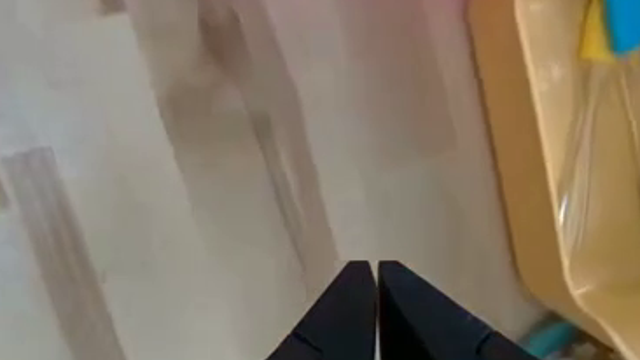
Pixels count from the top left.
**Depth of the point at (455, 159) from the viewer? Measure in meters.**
0.276 m.

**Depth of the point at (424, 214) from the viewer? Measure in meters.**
0.272 m.

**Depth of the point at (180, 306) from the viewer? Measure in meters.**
0.240 m.

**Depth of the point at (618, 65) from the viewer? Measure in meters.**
0.299 m.

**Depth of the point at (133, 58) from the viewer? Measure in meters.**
0.233 m.

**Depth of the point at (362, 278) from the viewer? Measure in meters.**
0.095 m.

